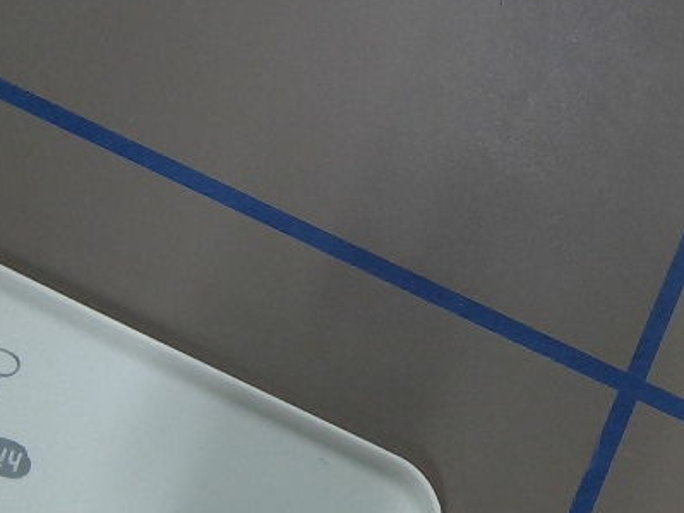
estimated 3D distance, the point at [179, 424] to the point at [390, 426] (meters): 0.10
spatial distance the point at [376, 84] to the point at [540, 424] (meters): 0.19
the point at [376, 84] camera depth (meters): 0.42
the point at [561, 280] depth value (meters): 0.40
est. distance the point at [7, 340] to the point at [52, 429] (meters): 0.05
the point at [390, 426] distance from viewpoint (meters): 0.39
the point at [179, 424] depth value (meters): 0.39
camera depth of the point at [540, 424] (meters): 0.38
